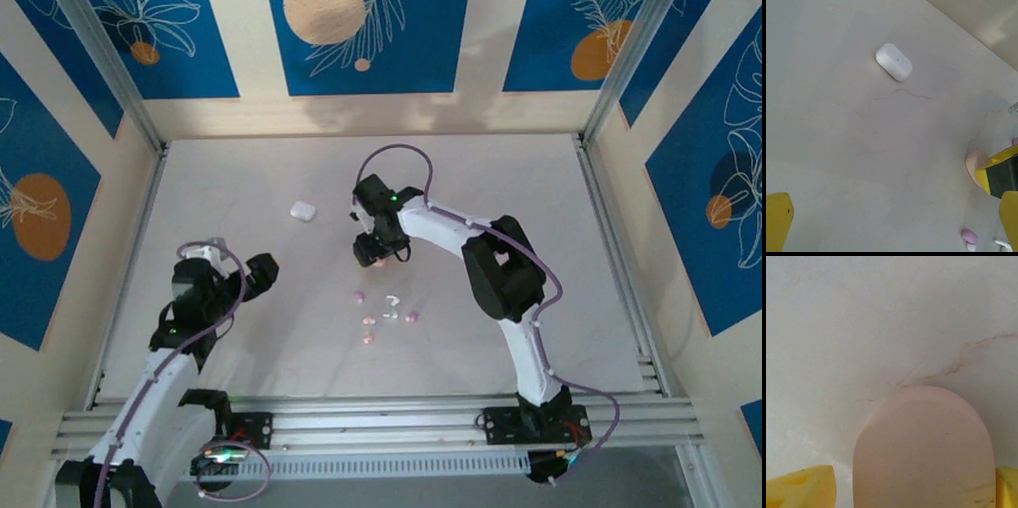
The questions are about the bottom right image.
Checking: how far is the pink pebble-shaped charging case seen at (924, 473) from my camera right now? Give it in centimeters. The pink pebble-shaped charging case seen at (924, 473) lies at roughly 8.5 cm from the camera.
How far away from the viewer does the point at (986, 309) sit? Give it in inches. The point at (986, 309) lies at roughly 3.7 in from the camera.
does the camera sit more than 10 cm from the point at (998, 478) No
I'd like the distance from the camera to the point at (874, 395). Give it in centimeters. The point at (874, 395) has a depth from the camera of 10.6 cm.
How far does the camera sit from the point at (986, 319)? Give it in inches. Looking through the camera, the point at (986, 319) is about 3.7 in away.
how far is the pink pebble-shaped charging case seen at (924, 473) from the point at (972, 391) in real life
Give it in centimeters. In the real scene, the point at (972, 391) and the pink pebble-shaped charging case seen at (924, 473) are separated by 3.2 cm, point to point.
